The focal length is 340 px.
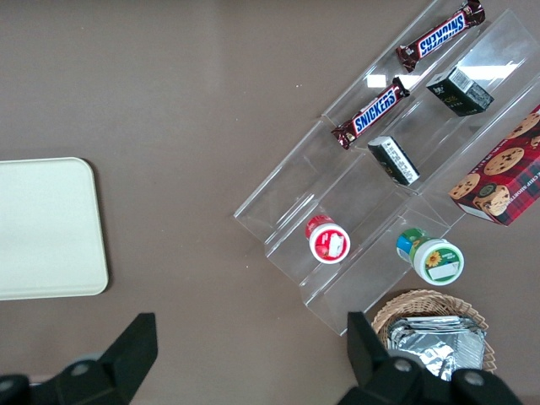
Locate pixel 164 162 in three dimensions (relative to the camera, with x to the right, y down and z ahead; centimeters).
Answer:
(-19.5, -6.6, 58.7)

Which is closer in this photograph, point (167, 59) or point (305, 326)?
point (167, 59)

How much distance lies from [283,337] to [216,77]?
486 mm

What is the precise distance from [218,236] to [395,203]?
31.9 centimetres

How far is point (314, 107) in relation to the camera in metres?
0.570

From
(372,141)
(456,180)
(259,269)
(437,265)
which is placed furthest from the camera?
(259,269)

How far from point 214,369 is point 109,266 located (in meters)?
0.280

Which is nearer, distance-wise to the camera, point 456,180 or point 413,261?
point 413,261

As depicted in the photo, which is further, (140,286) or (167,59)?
(140,286)

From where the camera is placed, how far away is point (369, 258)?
0.538 m

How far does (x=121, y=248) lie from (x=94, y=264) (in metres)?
0.059

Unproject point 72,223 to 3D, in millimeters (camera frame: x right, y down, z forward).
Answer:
(-365, 42, 606)

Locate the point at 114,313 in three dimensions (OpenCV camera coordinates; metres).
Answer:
(-0.303, 0.214, 0.634)

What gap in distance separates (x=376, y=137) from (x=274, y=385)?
503mm

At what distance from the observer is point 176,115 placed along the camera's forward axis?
0.573 meters

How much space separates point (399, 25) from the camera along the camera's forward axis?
0.551 meters

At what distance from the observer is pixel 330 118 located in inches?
22.31

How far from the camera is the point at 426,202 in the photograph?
566 millimetres

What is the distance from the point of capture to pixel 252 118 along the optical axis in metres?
0.573

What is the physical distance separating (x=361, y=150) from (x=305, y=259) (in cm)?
21.0

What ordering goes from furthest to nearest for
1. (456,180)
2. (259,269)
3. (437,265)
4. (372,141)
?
(259,269) > (456,180) > (372,141) > (437,265)

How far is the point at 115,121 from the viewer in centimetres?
57.7

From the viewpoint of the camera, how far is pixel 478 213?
422 millimetres
